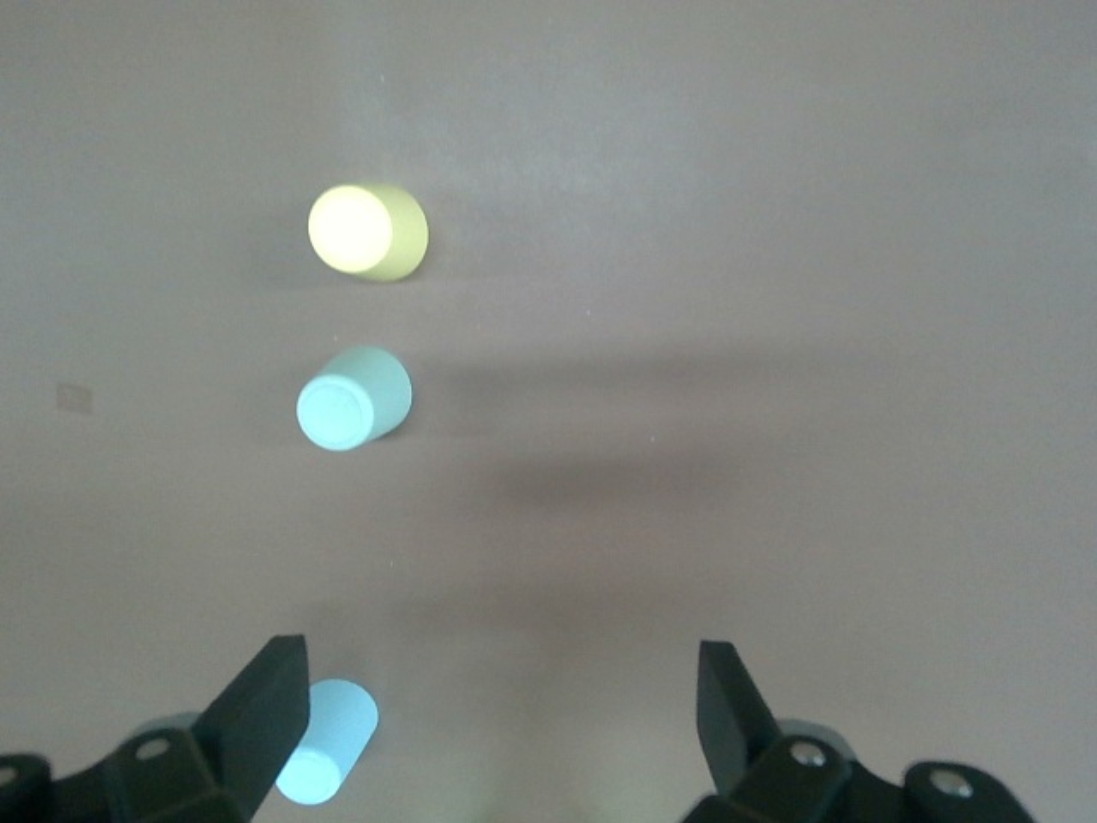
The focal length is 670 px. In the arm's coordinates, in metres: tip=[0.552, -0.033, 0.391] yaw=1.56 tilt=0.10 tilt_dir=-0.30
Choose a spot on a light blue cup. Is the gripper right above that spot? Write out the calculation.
Light blue cup: pixel (355, 402)
Going straight down, the gripper lands at: (548, 386)
Offset right in the image ≈ -0.135 m
Offset up in the image ≈ 0.005 m (measured in the arm's xy plane; from this camera angle, the point appears below the landing spot)
Image right, in the arm's axes = (cos(yaw), sin(yaw)) = (cos(1.56), sin(1.56)) = (0.011, 1.000)
Image up, in the arm's axes = (-sin(yaw), cos(yaw)) = (-1.000, 0.011)
Move = offset right × image right + offset up × image up = -0.135 × (0.011, 1.000) + 0.005 × (-1.000, 0.011) = (-0.006, -0.135) m
New position = tip + move = (0.552, -0.033) + (-0.006, -0.135) = (0.546, -0.168) m
Length of the move = √((-0.006)² + (-0.135)²) = 0.135 m
Lined up (within 0.02 m)? 0.135 ≥ 0.02, so no
